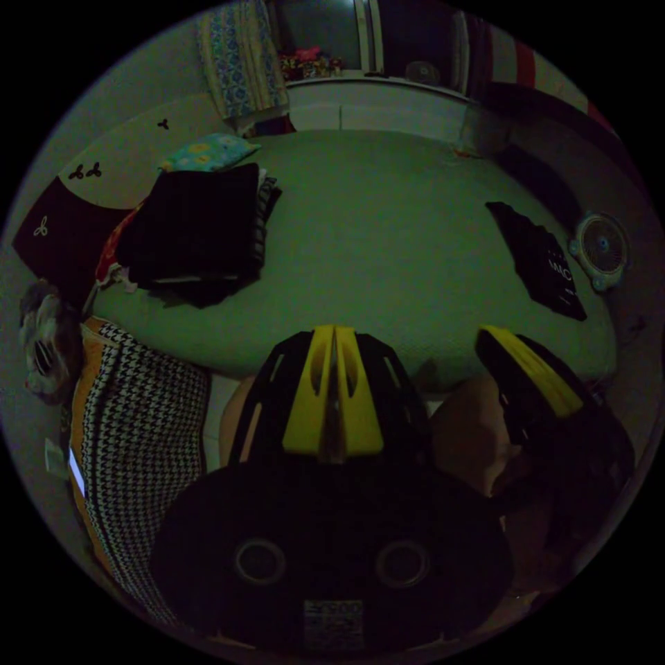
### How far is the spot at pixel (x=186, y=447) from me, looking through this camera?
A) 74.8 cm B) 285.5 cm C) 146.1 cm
A

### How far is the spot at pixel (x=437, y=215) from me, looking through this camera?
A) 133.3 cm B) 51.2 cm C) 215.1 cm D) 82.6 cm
B

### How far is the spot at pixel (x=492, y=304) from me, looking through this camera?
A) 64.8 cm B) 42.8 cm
B

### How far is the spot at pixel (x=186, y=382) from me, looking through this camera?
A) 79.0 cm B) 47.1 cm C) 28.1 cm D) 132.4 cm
A

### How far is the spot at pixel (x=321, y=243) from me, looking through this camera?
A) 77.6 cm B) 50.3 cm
B

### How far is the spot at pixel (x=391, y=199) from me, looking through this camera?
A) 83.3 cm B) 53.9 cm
B

